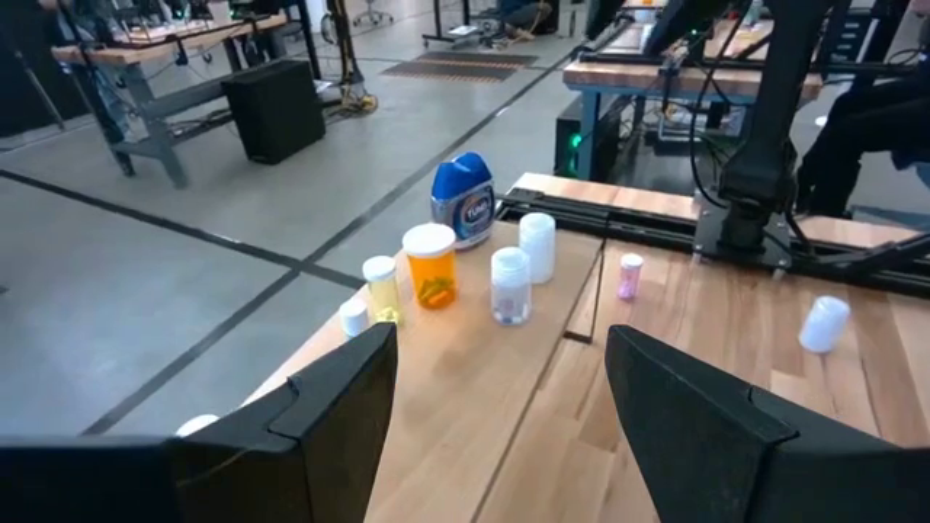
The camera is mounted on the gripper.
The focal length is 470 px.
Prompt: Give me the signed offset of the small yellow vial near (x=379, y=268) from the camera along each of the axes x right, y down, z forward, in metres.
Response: (-0.072, 0.002, 0.385)

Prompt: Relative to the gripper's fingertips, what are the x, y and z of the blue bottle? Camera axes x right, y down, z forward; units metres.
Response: (-0.015, -0.099, 0.354)

